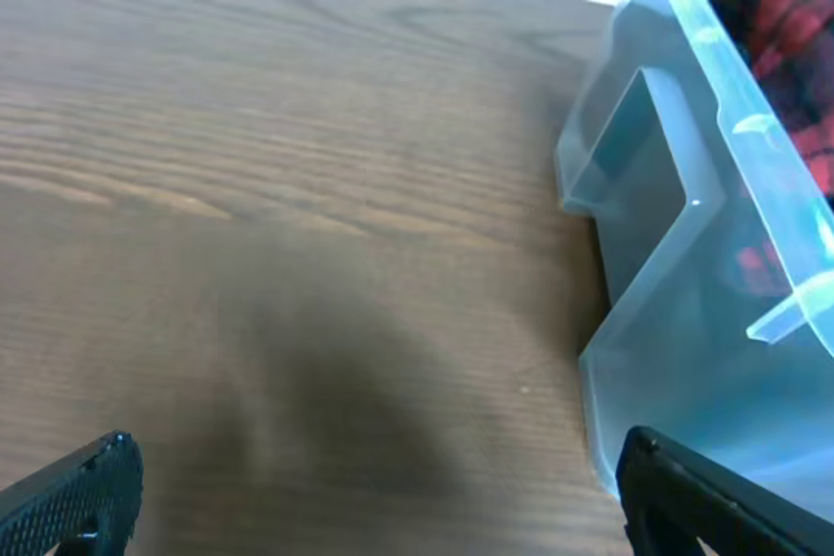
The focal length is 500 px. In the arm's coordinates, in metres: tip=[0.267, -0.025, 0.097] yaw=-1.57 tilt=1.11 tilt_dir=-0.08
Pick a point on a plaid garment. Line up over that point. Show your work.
Plaid garment: at (796, 36)
Where the gripper would land: (315, 550)
Offset right in the image ≈ 0.149 m
Offset up in the image ≈ 0.149 m
Image right, in the arm's axes = (cos(yaw), sin(yaw)) = (cos(-1.57), sin(-1.57)) = (0.001, -1.000)
Image up, in the arm's axes = (-sin(yaw), cos(yaw)) = (1.000, 0.001)
Move = offset right × image right + offset up × image up = 0.149 × (0.001, -1.000) + 0.149 × (1.000, 0.001) = (0.149, -0.149) m
New position = tip + move = (0.267, -0.025) + (0.149, -0.149) = (0.416, -0.174) m
Length of the move = √(0.149² + (-0.149)²) = 0.211 m
Lined up already (within 0.02 m)? 0.211 ≥ 0.02, so no
